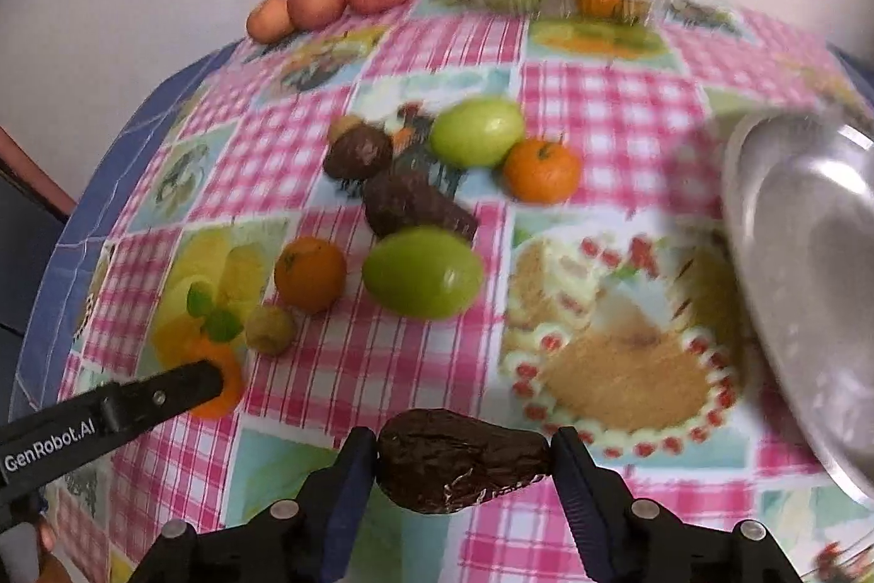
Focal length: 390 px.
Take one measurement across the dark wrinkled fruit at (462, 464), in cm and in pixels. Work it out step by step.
Physical span ≈ 2.9 cm
Edge pixels: (462, 508), (464, 416)
Span in the image = √((464 - 462)² + (508 - 416)²) = 92 px
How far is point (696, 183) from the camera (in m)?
0.17
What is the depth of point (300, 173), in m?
0.23
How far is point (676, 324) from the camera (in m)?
0.15
